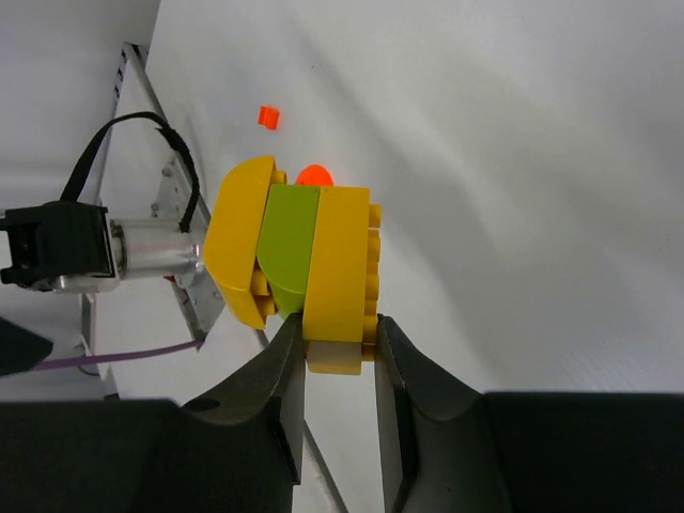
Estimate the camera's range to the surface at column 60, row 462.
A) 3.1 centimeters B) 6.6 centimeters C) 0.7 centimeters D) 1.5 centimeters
A)
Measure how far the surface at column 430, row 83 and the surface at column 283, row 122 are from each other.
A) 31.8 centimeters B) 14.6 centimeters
B)
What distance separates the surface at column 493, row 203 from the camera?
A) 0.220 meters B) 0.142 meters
A)
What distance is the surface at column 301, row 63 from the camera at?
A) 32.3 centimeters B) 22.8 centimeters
A)
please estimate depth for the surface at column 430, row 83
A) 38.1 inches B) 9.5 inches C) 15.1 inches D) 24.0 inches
B)
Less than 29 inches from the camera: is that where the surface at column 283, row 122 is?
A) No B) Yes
B)
